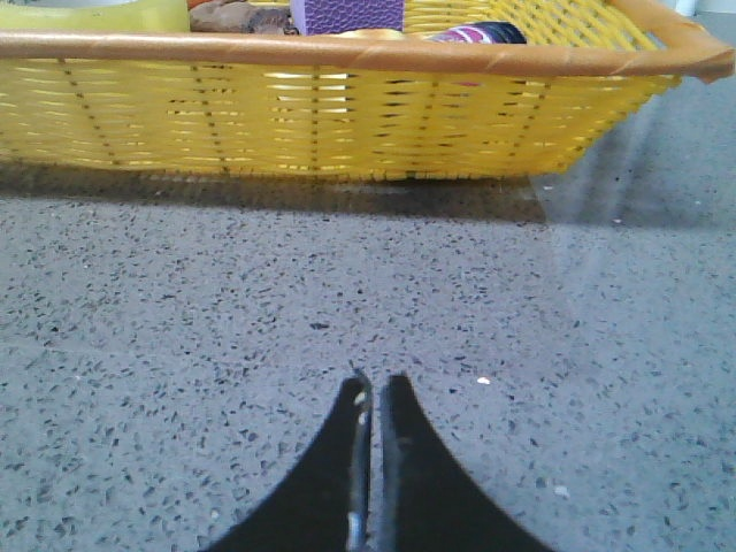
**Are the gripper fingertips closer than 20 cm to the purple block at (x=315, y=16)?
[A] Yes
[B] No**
[B] No

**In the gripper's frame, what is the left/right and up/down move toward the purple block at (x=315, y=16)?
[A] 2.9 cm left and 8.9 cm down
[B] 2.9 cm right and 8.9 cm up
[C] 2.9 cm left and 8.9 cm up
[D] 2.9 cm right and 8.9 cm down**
[C] 2.9 cm left and 8.9 cm up

